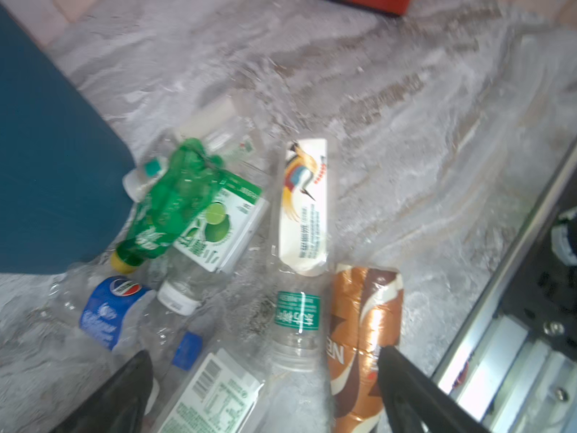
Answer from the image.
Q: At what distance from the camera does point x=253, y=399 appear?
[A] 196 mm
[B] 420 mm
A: [A]
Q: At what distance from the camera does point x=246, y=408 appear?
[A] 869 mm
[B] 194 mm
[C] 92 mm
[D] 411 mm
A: [B]
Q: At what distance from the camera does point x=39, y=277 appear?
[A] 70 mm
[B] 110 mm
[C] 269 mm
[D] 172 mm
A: [C]
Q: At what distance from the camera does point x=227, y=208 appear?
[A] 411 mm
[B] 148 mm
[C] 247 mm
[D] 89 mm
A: [C]
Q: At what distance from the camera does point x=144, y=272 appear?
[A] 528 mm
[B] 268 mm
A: [B]
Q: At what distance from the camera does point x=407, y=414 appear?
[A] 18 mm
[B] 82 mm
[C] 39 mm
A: [B]
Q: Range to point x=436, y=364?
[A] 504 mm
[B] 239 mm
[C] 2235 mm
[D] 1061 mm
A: [B]
